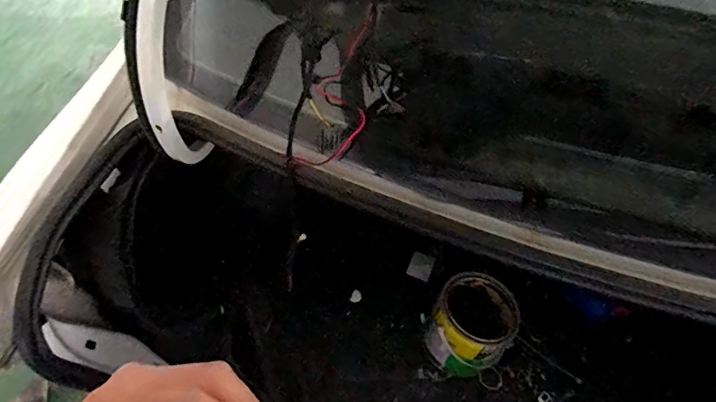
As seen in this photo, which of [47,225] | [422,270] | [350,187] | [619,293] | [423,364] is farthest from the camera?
[422,270]

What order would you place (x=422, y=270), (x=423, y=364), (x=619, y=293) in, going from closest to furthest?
1. (x=619, y=293)
2. (x=423, y=364)
3. (x=422, y=270)

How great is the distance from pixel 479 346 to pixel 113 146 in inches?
26.95

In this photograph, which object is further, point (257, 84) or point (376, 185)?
point (257, 84)

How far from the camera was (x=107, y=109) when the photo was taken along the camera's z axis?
0.598 m

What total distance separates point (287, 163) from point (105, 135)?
0.281m

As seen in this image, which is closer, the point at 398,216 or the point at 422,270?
the point at 398,216

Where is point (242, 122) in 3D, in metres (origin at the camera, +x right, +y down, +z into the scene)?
(-0.136, -0.093, 0.529)

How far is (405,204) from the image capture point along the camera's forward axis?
476mm

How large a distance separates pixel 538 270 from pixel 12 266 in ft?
1.920

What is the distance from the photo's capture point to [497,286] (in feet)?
2.993

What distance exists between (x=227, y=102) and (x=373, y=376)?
644 millimetres

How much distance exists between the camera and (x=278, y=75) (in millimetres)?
650

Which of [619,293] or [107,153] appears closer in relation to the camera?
[619,293]

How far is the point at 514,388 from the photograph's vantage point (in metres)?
0.968

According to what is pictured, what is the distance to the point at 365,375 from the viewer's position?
96.2 cm

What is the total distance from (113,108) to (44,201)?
14.8 centimetres

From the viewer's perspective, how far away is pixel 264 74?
660 mm

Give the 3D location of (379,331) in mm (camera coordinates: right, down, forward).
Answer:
(49, 301, 1032)

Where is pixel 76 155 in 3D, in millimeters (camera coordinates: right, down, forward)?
(-361, -58, 576)

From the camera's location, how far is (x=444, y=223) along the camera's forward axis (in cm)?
46.3

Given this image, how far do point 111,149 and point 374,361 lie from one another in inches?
26.90
